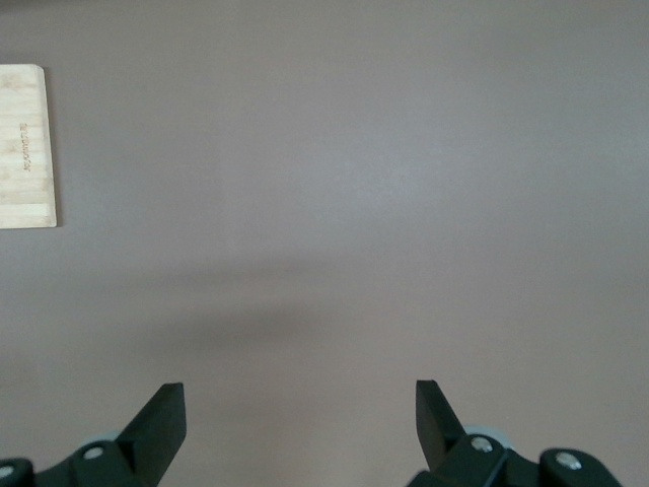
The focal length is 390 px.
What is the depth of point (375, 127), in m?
0.591
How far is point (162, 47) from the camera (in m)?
0.579
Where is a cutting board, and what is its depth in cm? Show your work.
Pixel: (27, 207)
Edge pixels: (28, 65), (28, 227)
Span in pixels = 227 − 65 = 162 px
True span ≈ 23.7 cm
Depth = focal length × true span ÷ span in pixels = 390 × 23.7 ÷ 162 = 57.1 cm
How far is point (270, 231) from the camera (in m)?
0.599
